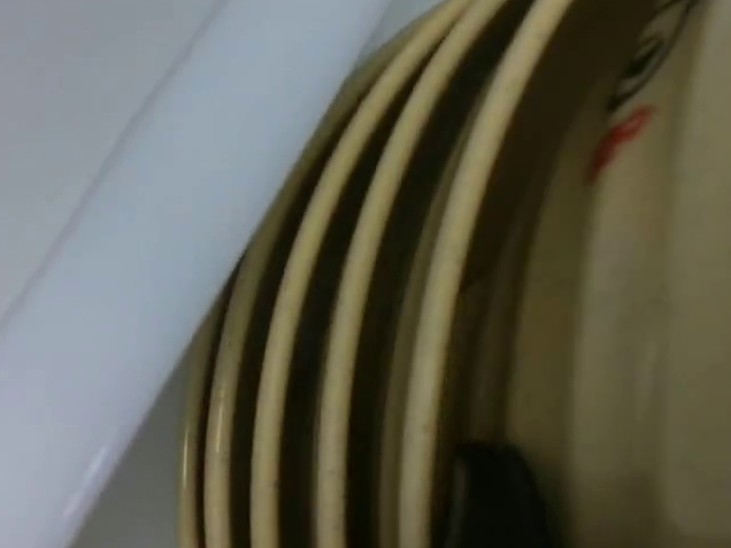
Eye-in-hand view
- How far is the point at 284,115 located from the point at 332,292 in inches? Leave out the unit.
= 0.9
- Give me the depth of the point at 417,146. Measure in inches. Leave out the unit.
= 5.3
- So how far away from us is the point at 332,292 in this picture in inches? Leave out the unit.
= 5.4
